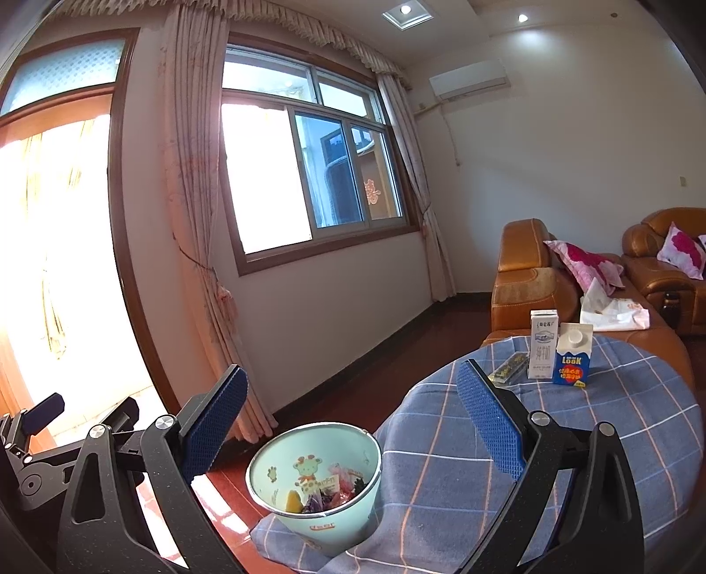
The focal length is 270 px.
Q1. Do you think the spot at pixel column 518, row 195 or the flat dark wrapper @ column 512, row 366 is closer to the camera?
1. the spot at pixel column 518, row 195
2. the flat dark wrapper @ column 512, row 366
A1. 2

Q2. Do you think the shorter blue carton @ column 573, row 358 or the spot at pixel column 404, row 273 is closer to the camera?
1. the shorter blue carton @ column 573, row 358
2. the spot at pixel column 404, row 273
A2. 1

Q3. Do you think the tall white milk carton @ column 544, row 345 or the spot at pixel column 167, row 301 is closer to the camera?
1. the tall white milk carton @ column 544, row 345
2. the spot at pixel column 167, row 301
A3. 1

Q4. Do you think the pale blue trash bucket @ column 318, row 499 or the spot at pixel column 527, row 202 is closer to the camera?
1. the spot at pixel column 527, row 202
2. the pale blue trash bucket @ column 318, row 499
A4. 2

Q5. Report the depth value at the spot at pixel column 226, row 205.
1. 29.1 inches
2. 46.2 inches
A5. 2

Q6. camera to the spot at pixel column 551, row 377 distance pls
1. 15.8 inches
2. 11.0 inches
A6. 1

